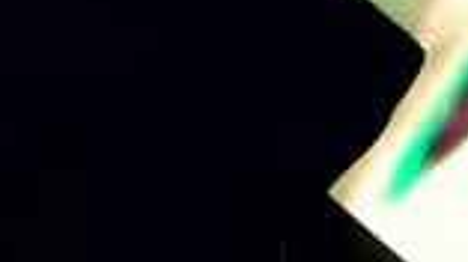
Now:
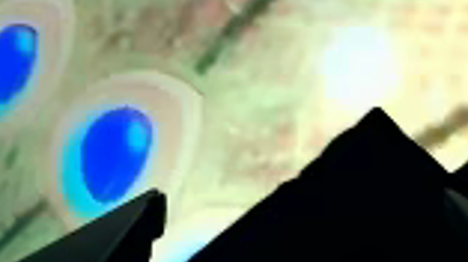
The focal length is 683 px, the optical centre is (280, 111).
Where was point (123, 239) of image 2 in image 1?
on the gripper
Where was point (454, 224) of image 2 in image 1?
on the gripper
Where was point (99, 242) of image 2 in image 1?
on the gripper
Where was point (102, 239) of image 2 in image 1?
on the gripper
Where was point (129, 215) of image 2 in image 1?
on the gripper
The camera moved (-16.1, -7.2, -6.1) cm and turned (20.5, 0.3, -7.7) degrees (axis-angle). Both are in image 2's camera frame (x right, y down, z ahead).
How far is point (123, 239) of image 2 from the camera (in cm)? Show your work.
In image 1: it moves with the camera, so can't triangulate
Depth by eye ~ 13.9 cm
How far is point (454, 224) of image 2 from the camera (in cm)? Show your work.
In image 1: it moves with the camera, so can't triangulate
Depth by eye ~ 15.9 cm
